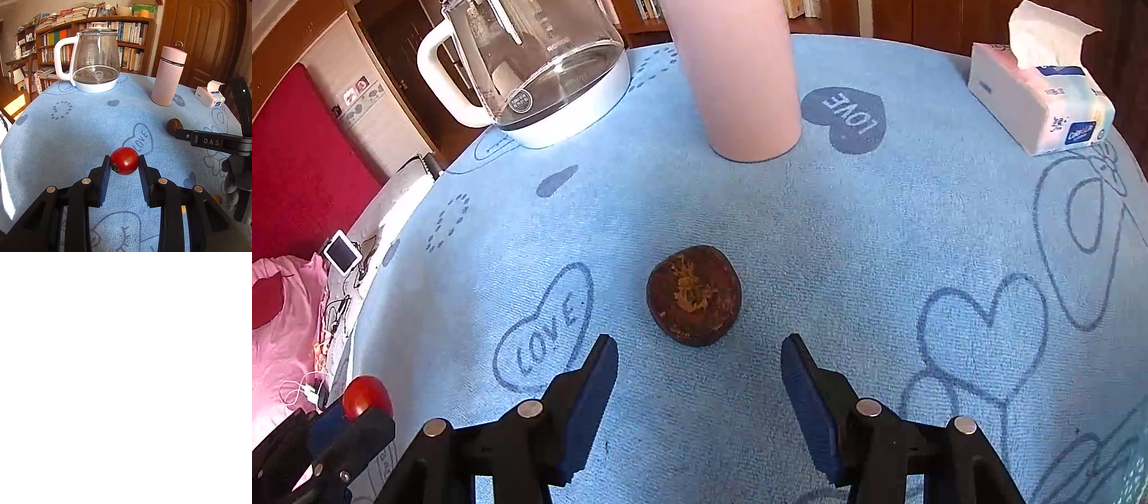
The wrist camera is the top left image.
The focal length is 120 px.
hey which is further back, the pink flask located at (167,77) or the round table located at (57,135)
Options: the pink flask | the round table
the pink flask

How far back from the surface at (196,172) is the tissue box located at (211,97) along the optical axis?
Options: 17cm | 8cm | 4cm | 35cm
17cm

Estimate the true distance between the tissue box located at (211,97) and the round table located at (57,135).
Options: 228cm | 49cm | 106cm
49cm

